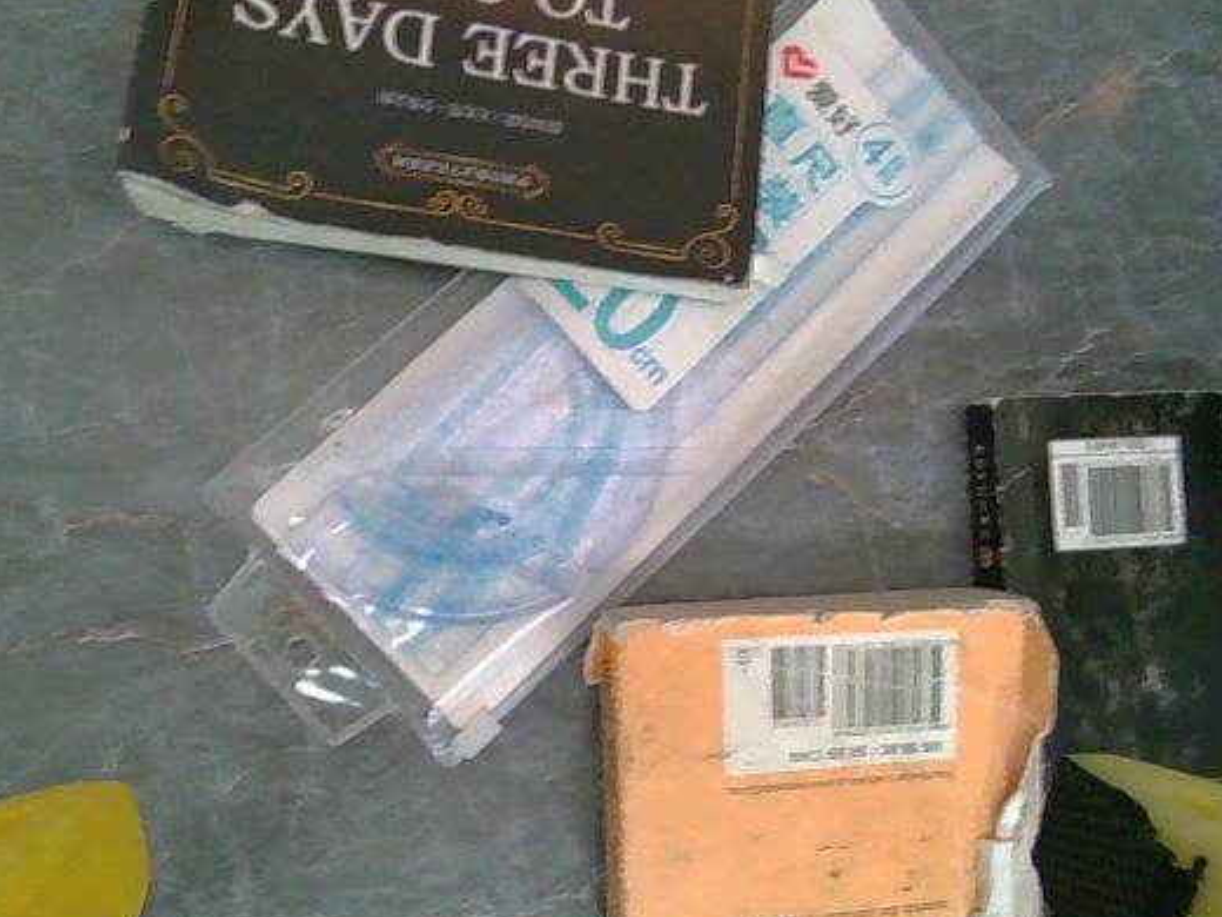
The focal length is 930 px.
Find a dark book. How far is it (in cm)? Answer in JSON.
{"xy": [461, 67], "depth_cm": 21.8}
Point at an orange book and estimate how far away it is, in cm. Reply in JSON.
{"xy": [814, 819], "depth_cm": 21.7}
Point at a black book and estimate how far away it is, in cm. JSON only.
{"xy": [1166, 579], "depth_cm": 24.5}
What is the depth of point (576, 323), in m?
0.230
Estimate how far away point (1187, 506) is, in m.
0.248
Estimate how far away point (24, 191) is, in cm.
21.4
